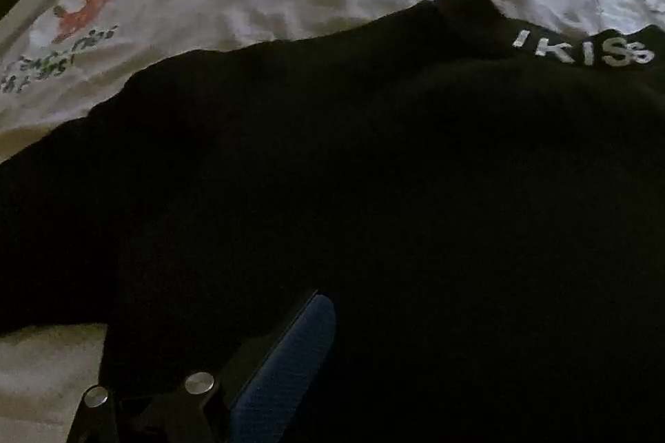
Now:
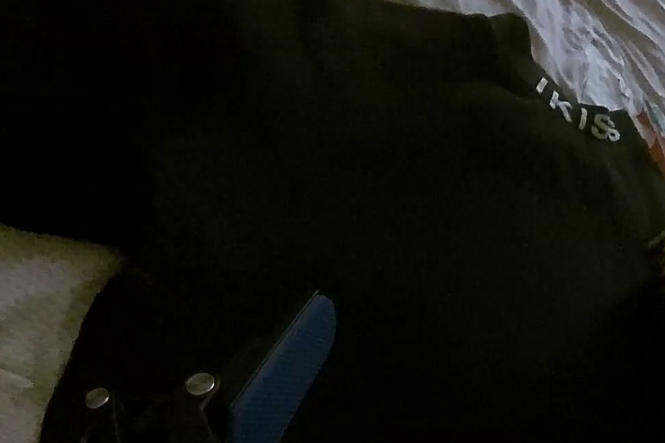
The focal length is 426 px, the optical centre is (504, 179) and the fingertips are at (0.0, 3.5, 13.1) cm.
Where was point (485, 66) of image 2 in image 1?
[442, 47]
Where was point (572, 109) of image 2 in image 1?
[571, 48]
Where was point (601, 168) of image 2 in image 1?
[639, 99]
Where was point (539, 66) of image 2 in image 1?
[522, 21]
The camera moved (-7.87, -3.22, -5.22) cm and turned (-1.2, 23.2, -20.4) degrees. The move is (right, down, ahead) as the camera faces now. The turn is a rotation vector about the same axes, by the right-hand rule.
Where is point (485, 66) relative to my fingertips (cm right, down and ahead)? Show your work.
In image 1: (442, 47)
Lens distortion: small
Corrected for the turn = (442, 47) rotated by (1.2, -23.2, 20.4) degrees = (310, -29)
Parallax in x = 310 - 485 = -175 px
Pixels from centre = 310 - 504 = -194 px
Depth = (focal length * move right - pixels from centre * move ahead) / parallax = (426 * (-7.87) - (-194) * (-5.22)) / (-175) = (-3352.62 - 1012.68) / (-175) = -4365.3 / (-175) = 24.9 cm
Right of the camera ≈ -1.1 cm
Down from the camera ≈ -6.8 cm
Offset = (right, down, depth) - fingertips = (-1.1, -6.8, 24.9) - (0.0, 3.5, 13.1) = (-1.1, -10.3, 11.8) cm
Between the fingers? no
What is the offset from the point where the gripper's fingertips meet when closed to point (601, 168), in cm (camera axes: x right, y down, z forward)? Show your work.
In image 1: (639, 99)
Lens distortion: small
Corrected for the turn = (639, 99) rotated by (1.2, -23.2, 20.4) degrees = (486, 114)
Parallax in x = 486 - 601 = -115 px
Pixels from centre = 486 - 504 = -18 px
Depth = (focal length * move right - pixels from centre * move ahead) / parallax = (426 * (-7.87) - (-18) * (-5.22)) / (-115) = (-3352.62 - 93.96) / (-115) = -3446.58 / (-115) = 30.0 cm
Right of the camera ≈ 7.0 cm
Down from the camera ≈ -0.8 cm
Offset = (right, down, depth) - fingertips = (7.0, -0.8, 30.0) - (0.0, 3.5, 13.1) = (7.0, -4.3, 16.9) cm
Between the fingers? no
